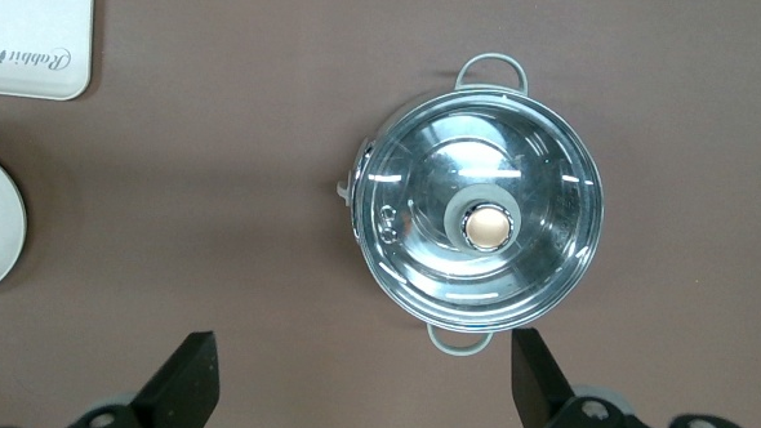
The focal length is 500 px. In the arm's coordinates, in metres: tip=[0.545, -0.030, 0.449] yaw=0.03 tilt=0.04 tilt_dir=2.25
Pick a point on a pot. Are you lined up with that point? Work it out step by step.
Pot: at (474, 196)
Where the gripper would land: (393, 182)
Gap right in the picture ≈ 0.076 m
Gap up in the picture ≈ -0.002 m
Picture right, in the arm's axes = (cos(yaw), sin(yaw)) = (cos(0.03), sin(0.03)) = (1.000, 0.030)
Picture up, in the arm's axes = (-sin(yaw), cos(yaw)) = (-0.030, 1.000)
Move = gap right × picture right + gap up × picture up = 0.076 × (1.000, 0.030) + (-0.002) × (-0.030, 1.000) = (0.076, 0.000) m
Target = tip + move = (0.545, -0.030) + (0.076, 0.000) = (0.621, -0.030) m
Length of the move = √(0.076² + 0.000²) = 0.076 m
Lined up (within 0.02 m)? 0.076 ≥ 0.02, so no
